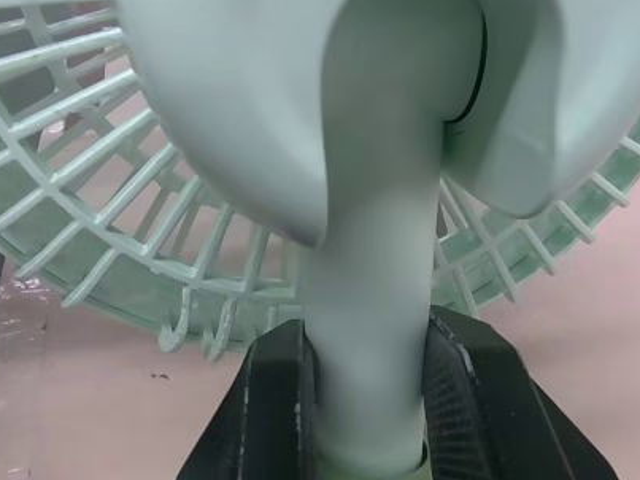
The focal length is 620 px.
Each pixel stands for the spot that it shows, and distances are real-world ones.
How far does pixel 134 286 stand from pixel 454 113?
0.062m

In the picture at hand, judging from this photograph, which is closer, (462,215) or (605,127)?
(605,127)

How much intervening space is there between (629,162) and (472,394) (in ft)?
0.216

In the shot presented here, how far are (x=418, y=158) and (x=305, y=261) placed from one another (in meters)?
0.019

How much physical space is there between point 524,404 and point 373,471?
0.034 m

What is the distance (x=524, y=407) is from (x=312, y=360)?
0.029 m

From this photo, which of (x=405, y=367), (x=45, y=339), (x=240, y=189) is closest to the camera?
(x=240, y=189)

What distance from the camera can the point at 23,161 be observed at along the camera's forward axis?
9.0cm

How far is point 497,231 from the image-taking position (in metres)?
0.109

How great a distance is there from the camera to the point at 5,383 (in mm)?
240

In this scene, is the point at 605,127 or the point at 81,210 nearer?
the point at 605,127

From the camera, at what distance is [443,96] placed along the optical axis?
0.221ft

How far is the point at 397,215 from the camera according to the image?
0.073 metres

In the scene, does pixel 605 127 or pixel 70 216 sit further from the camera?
pixel 70 216

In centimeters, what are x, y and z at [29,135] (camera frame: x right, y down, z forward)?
(-4.2, -1.5, 9.0)

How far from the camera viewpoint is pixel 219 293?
103mm

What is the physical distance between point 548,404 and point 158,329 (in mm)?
66

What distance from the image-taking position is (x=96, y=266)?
10.0cm

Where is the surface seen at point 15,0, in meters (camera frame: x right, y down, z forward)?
(-0.040, -0.031, 0.083)

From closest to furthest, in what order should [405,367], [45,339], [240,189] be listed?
[240,189]
[405,367]
[45,339]

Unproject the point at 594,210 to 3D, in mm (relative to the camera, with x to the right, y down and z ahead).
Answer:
(49, -5, 113)

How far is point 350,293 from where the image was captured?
0.078 meters

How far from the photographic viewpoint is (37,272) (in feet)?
0.322
